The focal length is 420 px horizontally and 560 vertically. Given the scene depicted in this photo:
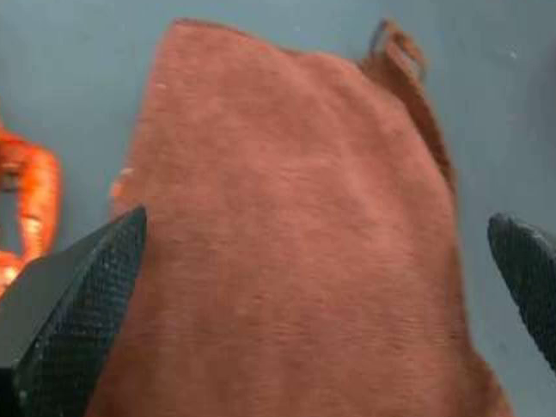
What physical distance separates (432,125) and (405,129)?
1.6 cm

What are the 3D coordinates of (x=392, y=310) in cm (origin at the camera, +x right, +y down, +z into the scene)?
(3.3, 2.2, 12.0)

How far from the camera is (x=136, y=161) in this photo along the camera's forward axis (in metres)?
0.14

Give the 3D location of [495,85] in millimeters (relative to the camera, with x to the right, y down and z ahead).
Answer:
(121, -51, 229)

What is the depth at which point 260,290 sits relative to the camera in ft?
0.39

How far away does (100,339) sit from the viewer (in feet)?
0.30

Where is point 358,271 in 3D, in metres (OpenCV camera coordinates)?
(0.024, 0.014, 0.124)

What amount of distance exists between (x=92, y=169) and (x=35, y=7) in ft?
0.29

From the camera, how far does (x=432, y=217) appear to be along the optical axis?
142mm

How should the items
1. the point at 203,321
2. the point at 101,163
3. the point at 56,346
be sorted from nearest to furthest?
the point at 56,346 → the point at 203,321 → the point at 101,163

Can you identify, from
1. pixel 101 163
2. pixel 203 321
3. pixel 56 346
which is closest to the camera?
pixel 56 346

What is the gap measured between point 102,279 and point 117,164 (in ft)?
0.22

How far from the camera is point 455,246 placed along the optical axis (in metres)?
0.14

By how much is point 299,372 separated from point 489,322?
80 millimetres

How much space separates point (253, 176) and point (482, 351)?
9.0cm

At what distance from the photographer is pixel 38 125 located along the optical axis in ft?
0.52

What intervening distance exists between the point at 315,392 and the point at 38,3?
0.612 feet

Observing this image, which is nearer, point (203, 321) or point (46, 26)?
point (203, 321)

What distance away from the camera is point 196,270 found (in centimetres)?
12.0

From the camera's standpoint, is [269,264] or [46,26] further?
[46,26]

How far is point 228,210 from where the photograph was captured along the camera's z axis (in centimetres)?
13.1

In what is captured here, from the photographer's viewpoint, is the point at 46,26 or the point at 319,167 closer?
the point at 319,167

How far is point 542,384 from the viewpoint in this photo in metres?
0.14
